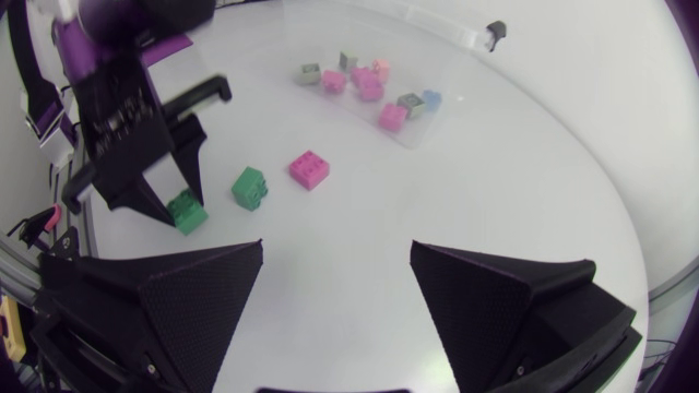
Prompt: Not the length, the width: how wide is the pink brick near (309, 169)?
Response: 3.4 cm

Prompt: Which object lies further away from the lens, the pink brick near (309, 169) or the green brick near (188, 213)?
Response: the pink brick

